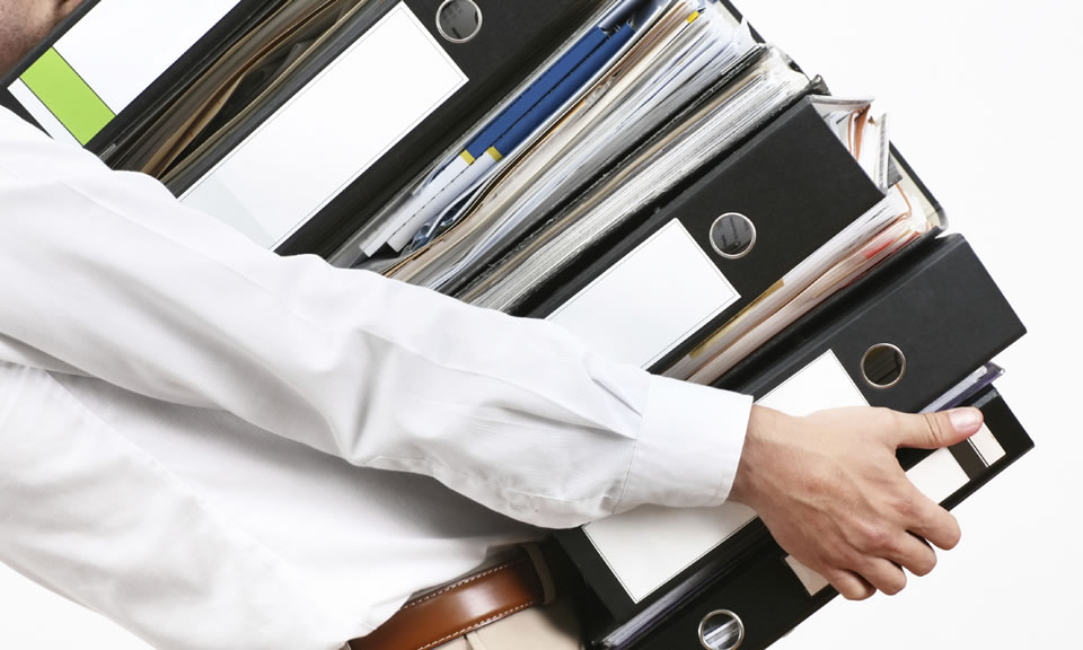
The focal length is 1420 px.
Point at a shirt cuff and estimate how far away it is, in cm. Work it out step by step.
Location: (686, 446)
Opposite edges: (622, 511), (720, 389)
Span in pixels = √((720 - 622)² + (511 - 389)²) = 156 px
Real span ≈ 8.6 cm
Depth = focal length × real span / span in pixels = 1420 × 8.6 / 156 = 78.3 cm
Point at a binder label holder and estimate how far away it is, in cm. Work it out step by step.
Location: (654, 287)
Opposite edges: (575, 334), (715, 266)
Span in pixels = √((715 - 575)² + (334 - 266)²) = 156 px
Real span ≈ 9.0 cm
Depth = focal length × real span / span in pixels = 1420 × 9.0 / 156 = 81.9 cm
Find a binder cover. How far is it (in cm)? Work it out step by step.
Location: (745, 183)
Opposite edges: (582, 335), (846, 152)
Span in pixels = √((846 - 582)² + (335 - 152)²) = 321 px
Real span ≈ 18.3 cm
Depth = focal length × real span / span in pixels = 1420 × 18.3 / 321 = 81.0 cm
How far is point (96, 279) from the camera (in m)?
0.73
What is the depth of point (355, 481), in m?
0.83
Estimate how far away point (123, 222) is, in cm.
72.9
